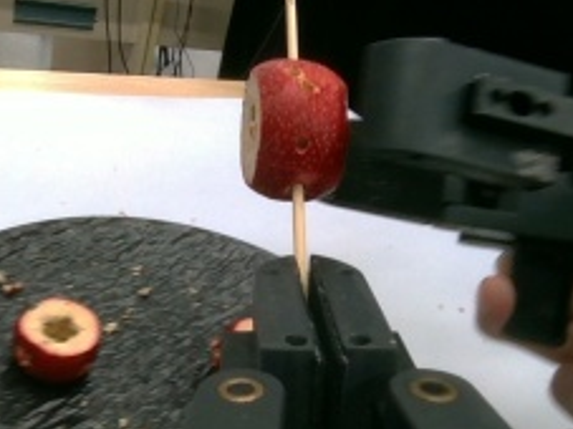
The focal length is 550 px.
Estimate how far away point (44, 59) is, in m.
1.456
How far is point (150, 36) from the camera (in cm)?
153.1
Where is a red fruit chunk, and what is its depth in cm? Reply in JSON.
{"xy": [294, 122], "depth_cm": 9.5}
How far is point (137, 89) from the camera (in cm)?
49.7
